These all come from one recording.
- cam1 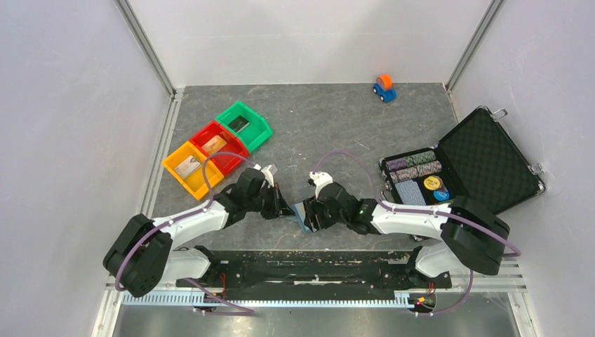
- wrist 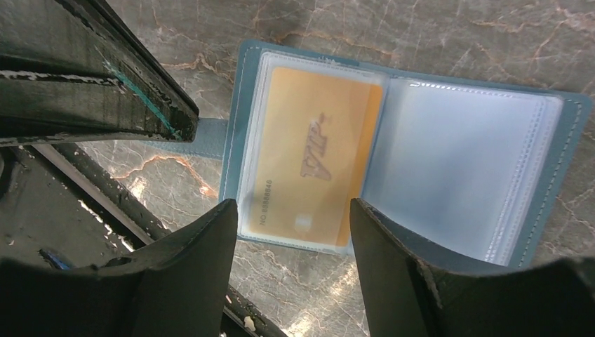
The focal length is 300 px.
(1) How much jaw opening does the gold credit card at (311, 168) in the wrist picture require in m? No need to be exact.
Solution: The real-world width of the gold credit card at (311, 168) in the wrist picture is close to 0.05 meters.
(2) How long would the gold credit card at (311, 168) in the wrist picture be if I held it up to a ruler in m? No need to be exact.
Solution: The length of the gold credit card at (311, 168) in the wrist picture is about 0.09 meters.
